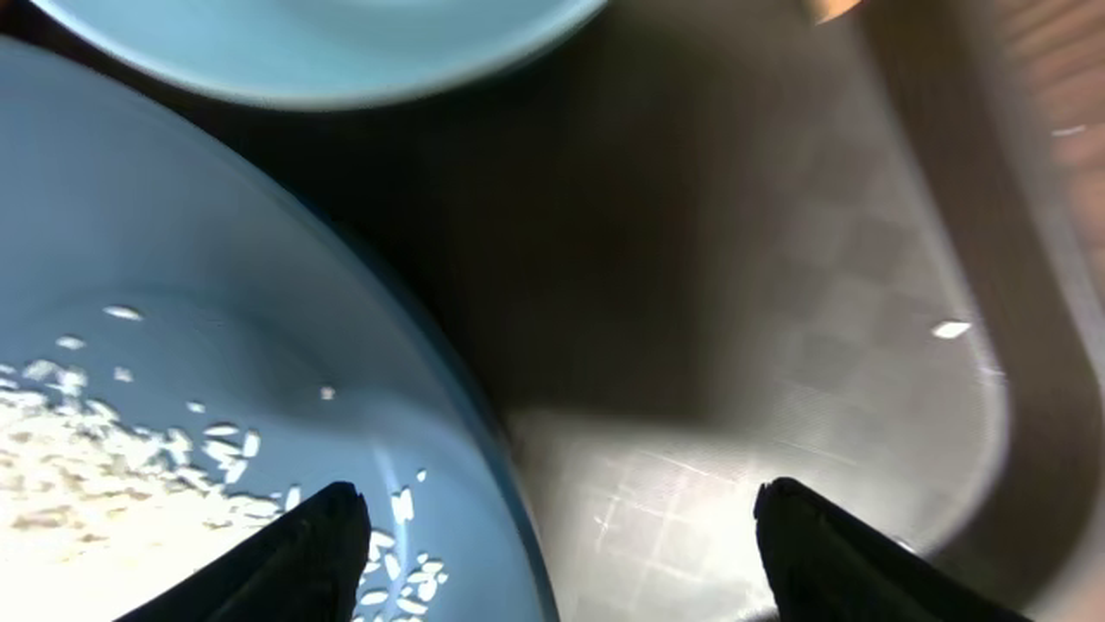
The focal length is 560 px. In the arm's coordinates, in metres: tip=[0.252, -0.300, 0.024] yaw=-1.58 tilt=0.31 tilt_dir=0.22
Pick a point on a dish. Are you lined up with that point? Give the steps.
Dish: at (173, 296)
Where the gripper would land: (562, 441)
Gap right in the image ≈ -0.085 m
Gap up in the image ≈ 0.032 m
Image right, in the arm's axes = (cos(yaw), sin(yaw)) = (cos(-1.58), sin(-1.58)) = (-0.009, -1.000)
Image up, in the arm's axes = (-sin(yaw), cos(yaw)) = (1.000, -0.009)
Move = gap right × image right + gap up × image up = -0.085 × (-0.009, -1.000) + 0.032 × (1.000, -0.009) = (0.033, 0.085) m
New position = tip + move = (0.252, -0.300) + (0.033, 0.085) = (0.285, -0.215) m
Length of the move = √(0.033² + 0.085²) = 0.091 m
Lined up (within 0.02 m)? 0.091 ≥ 0.02, so no
